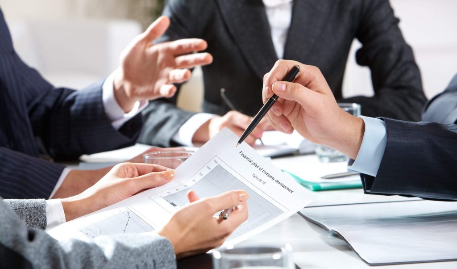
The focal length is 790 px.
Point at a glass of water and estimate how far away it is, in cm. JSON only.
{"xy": [330, 151], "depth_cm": 133.7}
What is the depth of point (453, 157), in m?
1.04
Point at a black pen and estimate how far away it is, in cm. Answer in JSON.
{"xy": [268, 104], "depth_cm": 104.9}
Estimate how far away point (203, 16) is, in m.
1.83
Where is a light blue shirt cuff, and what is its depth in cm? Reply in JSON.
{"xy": [370, 148], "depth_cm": 104.9}
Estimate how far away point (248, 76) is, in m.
1.87
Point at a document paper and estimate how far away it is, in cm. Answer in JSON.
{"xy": [205, 183], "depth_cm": 99.5}
